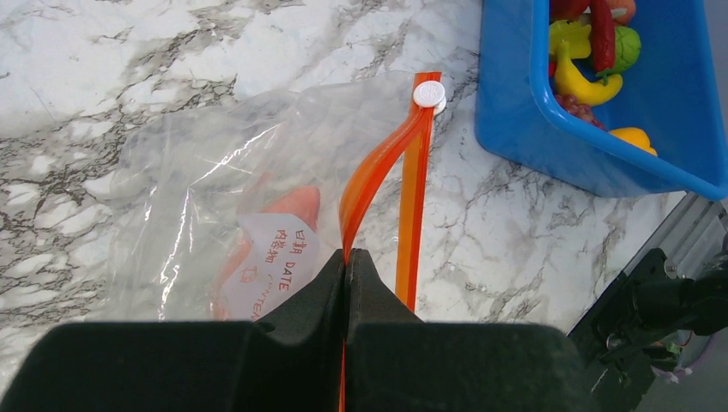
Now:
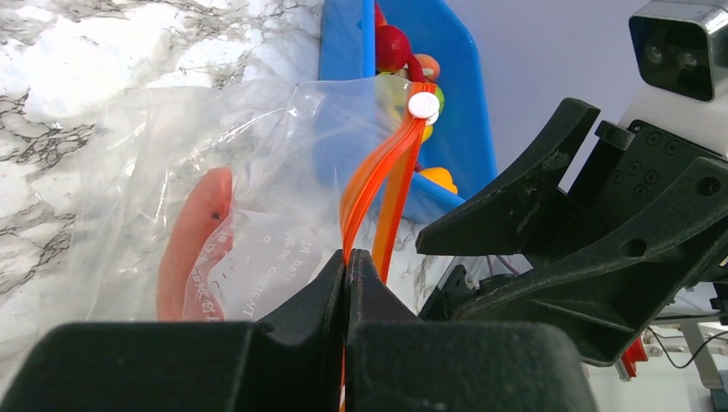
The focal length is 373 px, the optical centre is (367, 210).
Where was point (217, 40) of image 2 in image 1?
[379, 12]
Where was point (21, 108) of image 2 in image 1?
[231, 90]
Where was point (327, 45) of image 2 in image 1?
[490, 1]
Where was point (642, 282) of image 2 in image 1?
out of view
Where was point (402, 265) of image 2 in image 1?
[577, 243]
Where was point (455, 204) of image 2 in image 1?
[654, 172]
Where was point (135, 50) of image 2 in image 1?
[310, 31]
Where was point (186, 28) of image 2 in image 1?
[352, 5]
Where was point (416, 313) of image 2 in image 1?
[594, 299]
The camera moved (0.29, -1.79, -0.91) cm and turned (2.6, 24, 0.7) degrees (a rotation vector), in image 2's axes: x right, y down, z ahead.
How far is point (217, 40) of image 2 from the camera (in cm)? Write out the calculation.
In image 1: (379, 12)
Lens distortion: small
Corrected for the turn = (379, 12) rotated by (-2.6, -24, -0.7) degrees = (214, 20)
Shift in y = 20 - 40 = -20 px
Pixels from centre = 20 - 210 = -190 px
Depth = (focal length * move down - pixels from centre * move ahead) / shift = (373 * (-1.79) - (-190) * (-0.91)) / (-20) = (-667.67 - 172.9) / (-20) = -840.57 / (-20) = 42.0 cm
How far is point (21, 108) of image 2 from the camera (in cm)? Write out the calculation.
In image 1: (231, 90)
Lens distortion: small
Corrected for the turn = (231, 90) rotated by (-2.6, -24, -0.7) degrees = (9, 79)
Shift in y = 79 - 108 = -29 px
Pixels from centre = 79 - 210 = -131 px
Depth = (focal length * move down - pixels from centre * move ahead) / shift = (373 * (-1.79) - (-131) * (-0.91)) / (-29) = (-667.67 - 119.21) / (-29) = -786.88 / (-29) = 27.1 cm
